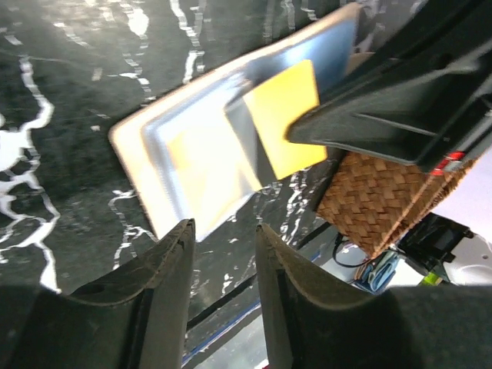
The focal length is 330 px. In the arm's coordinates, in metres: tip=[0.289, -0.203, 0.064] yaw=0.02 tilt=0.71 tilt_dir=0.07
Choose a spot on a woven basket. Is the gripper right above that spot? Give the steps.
Woven basket: at (380, 196)
Going straight down, the gripper lands at: (174, 179)
Error right in the picture ≈ 0.185 m
Error up in the picture ≈ -0.115 m
Picture right, in the arm's axes = (cos(yaw), sin(yaw)) = (cos(0.02), sin(0.02)) = (1.000, 0.020)
Picture up, in the arm's axes = (-sin(yaw), cos(yaw)) = (-0.020, 1.000)
Move = error right * picture right + error up * picture up = 0.185 * (1.000, 0.020) + (-0.115) * (-0.020, 1.000) = (0.187, -0.111) m
Goal = tip + move = (0.289, -0.203) + (0.187, -0.111) = (0.476, -0.314) m
Length of the move = sqrt(0.187^2 + (-0.111)^2) = 0.217 m
Lined up (within 0.02 m)? 0.217 >= 0.02, so no
